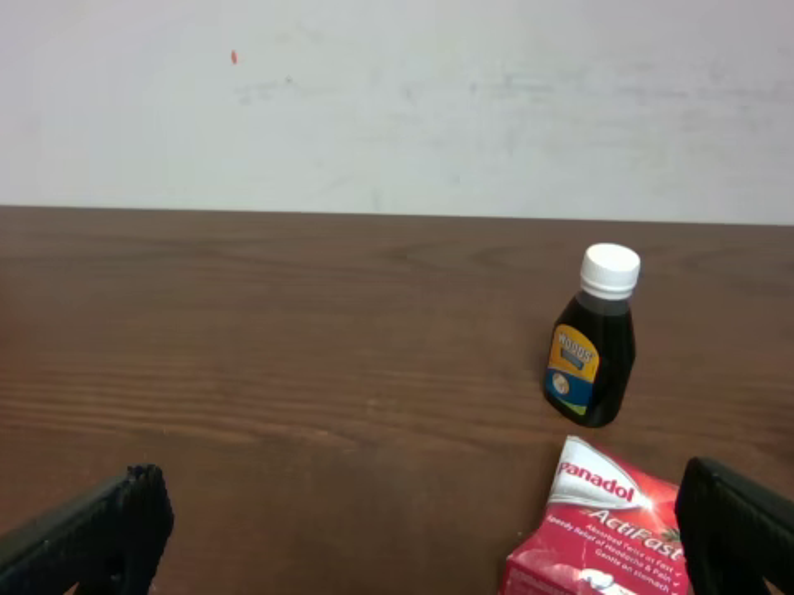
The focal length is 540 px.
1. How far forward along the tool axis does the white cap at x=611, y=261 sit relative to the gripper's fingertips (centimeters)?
The white cap at x=611, y=261: 19.6cm.
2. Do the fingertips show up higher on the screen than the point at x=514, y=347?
No.
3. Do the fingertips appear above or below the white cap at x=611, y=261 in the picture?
The fingertips appear below the white cap at x=611, y=261 in the picture.
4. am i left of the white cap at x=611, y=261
yes
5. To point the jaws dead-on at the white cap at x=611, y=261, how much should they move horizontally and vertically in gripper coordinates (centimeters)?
It's 10.7cm to the right and 3.7cm down in the gripper's frame.
